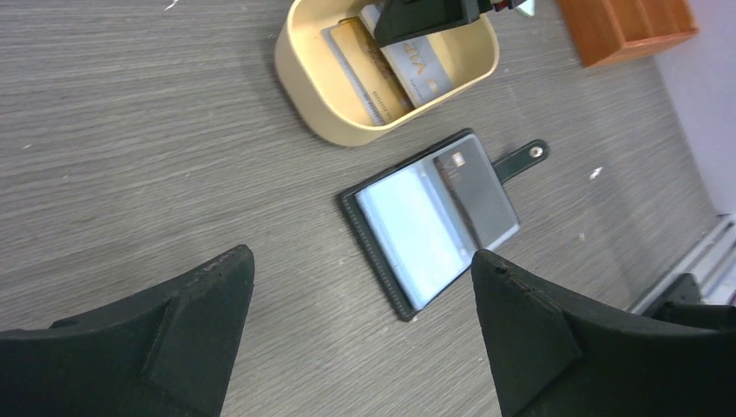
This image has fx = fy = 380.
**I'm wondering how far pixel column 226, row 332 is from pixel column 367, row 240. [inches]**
6.0 in

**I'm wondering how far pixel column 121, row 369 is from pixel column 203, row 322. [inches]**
1.3 in

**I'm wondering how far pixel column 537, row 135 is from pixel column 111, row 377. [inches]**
16.3 in

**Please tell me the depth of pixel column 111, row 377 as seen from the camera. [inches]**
2.6 in

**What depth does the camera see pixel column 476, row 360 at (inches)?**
11.7 in

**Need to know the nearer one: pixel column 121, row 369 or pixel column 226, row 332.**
Pixel column 121, row 369

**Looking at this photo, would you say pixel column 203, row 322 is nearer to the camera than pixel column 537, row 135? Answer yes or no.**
Yes

